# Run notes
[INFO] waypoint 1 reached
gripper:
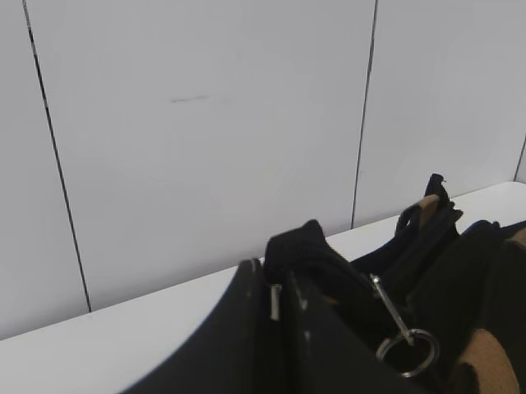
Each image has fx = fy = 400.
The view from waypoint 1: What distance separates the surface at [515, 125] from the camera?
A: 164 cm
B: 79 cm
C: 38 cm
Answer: B
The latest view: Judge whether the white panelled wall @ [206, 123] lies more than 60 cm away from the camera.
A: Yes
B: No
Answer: B
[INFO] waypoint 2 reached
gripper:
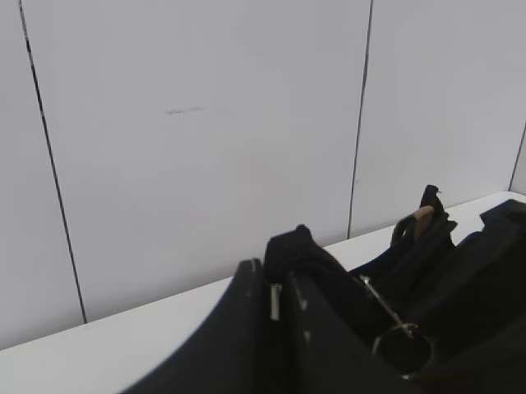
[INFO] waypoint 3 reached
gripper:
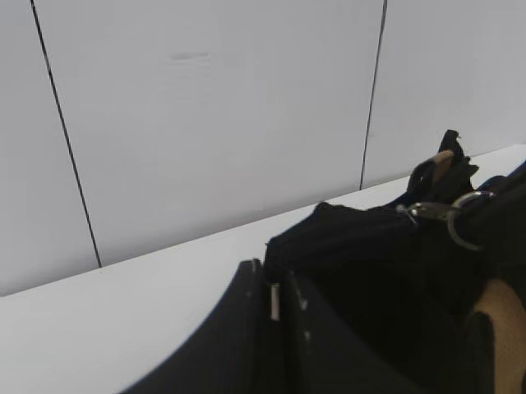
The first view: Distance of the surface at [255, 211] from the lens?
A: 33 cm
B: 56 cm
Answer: B
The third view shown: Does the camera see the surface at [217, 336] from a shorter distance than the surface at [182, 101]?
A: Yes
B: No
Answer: A
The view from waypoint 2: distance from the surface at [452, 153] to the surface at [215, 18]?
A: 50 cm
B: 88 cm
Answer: A
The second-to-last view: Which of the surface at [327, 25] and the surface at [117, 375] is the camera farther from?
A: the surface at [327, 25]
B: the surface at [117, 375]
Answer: A
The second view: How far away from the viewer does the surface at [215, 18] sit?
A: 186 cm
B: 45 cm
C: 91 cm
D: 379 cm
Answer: B
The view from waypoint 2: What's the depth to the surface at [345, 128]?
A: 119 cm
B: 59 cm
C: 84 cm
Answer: B
